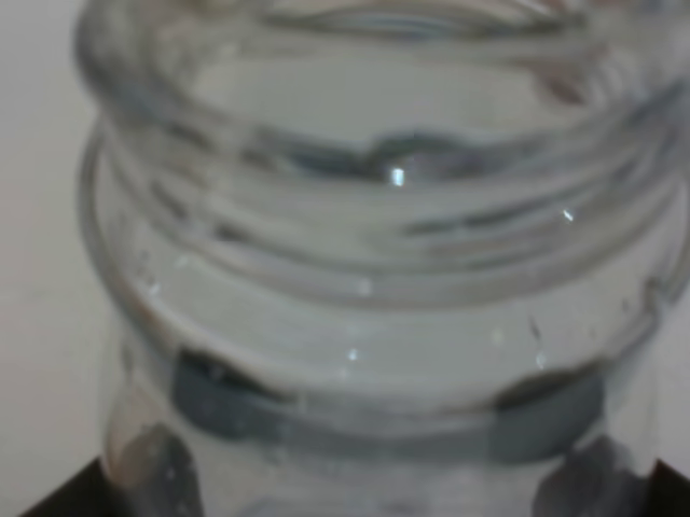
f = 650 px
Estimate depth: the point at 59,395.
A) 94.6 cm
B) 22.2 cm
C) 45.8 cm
B
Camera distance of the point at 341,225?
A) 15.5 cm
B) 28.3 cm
B
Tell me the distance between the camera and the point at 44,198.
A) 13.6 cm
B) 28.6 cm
B
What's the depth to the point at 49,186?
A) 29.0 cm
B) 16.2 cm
A
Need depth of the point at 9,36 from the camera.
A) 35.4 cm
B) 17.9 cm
A
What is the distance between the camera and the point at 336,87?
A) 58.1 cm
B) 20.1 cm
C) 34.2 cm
C
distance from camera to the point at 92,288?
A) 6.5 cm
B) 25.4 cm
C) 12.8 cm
B
